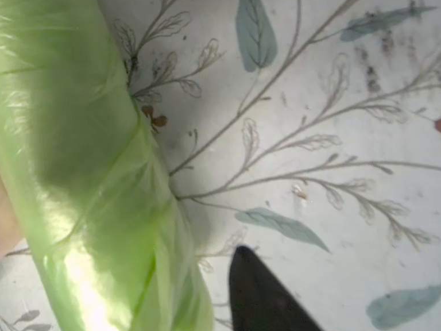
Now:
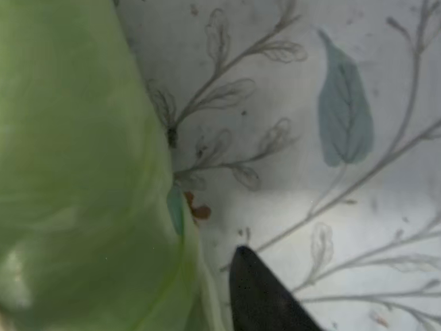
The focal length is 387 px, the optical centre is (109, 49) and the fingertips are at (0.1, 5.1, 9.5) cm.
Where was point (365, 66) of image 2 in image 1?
out of view
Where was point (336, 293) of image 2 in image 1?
[265, 176]
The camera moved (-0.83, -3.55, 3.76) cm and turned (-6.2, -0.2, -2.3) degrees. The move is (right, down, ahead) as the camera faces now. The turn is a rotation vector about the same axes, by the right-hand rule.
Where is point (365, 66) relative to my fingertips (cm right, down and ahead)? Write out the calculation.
Match in image 1: out of view, so can't triangulate
Depth by eye ≈ 9.9 cm
Right of the camera = (x − centre x) × depth / focal length = (365 − 109) × 9.9 / 387 = 6.5 cm
Down from the camera = (y − centre y) × depth / focal length = (66 − 49) × 9.9 / 387 = 0.4 cm
Offset = (right, down, depth) − fingertips = (6.5, 0.4, 9.9) − (0.1, 5.1, 9.5) = (6.4, -4.7, 0.4) cm
Between the fingers? no
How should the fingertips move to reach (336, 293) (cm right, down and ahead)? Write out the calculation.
Match in image 1: (265, 176)
Lens distortion: small
With the camera's turn undone = (265, 176) rotated by (6.2, 0.2, 2.3) degrees = (258, 137)
Shift in y = 137 − 293 = -156 px
Pixels from centre = 137 − 49 = 88 px
Depth = (focal length × move down − pixels from centre × move ahead) / shift = (387 × (-3.55) − 88 × 3.76) / (-156) = (-1373.85 − 330.88) / (-156) = -1704.73 / (-156) = 10.9 cm
Right of the camera ≈ 6.4 cm
Down from the camera ≈ 6.4 cm
Offset = (right, down, depth) − fingertips = (6.4, 6.4, 10.9) − (0.1, 5.1, 9.5) = (6.3, 1.3, 1.4) cm
Between the fingers? no
